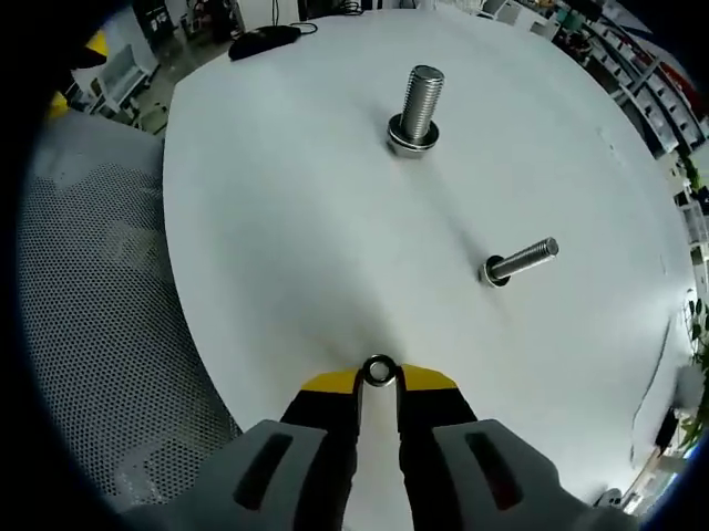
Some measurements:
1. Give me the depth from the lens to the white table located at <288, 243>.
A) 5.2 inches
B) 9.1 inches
A) 5.2 inches
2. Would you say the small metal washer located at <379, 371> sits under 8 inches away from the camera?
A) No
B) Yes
B) Yes
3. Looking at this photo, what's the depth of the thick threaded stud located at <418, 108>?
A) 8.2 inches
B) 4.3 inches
B) 4.3 inches
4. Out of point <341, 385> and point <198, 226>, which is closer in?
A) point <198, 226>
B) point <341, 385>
B) point <341, 385>
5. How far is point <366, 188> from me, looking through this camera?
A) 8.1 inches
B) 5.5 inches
B) 5.5 inches
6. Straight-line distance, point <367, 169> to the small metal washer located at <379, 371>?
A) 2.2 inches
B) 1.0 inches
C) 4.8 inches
C) 4.8 inches
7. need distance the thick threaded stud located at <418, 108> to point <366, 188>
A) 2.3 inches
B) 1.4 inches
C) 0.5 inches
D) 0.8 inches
A) 2.3 inches
